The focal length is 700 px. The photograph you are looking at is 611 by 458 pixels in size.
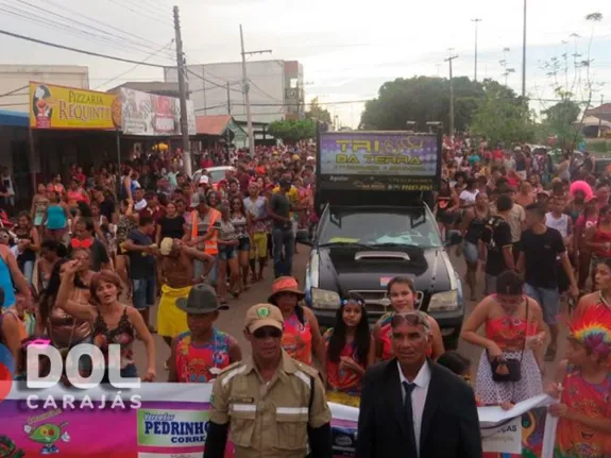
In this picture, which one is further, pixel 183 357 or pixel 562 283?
pixel 562 283

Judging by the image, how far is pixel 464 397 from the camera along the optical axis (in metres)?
3.01

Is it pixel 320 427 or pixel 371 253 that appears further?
pixel 371 253

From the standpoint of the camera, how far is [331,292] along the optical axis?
762cm

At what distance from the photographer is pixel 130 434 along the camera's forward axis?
4.43 m

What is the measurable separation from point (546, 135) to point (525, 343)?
29.4 meters

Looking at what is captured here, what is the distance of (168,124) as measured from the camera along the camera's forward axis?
28.6 m

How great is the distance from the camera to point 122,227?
10099 mm

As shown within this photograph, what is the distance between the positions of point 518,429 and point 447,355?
2.19 feet

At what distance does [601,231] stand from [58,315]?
6.47 metres

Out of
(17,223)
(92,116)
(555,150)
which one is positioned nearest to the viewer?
(17,223)

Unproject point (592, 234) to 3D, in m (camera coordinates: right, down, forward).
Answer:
(3.59, 0.07, 8.83)

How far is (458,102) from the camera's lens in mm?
79745

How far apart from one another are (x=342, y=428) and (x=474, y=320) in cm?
146

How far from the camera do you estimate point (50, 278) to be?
667cm

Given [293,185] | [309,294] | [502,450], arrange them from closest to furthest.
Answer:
1. [502,450]
2. [309,294]
3. [293,185]

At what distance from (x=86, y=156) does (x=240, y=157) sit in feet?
23.6

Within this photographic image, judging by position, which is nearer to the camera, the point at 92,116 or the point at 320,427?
the point at 320,427

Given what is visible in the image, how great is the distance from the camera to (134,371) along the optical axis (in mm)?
4777

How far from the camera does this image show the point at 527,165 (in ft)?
84.2

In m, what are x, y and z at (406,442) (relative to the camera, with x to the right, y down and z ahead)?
(0.43, 0.92, 3.02)

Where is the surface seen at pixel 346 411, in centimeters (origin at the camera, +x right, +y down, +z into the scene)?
(25, 111, 428)

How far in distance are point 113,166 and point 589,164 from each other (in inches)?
643
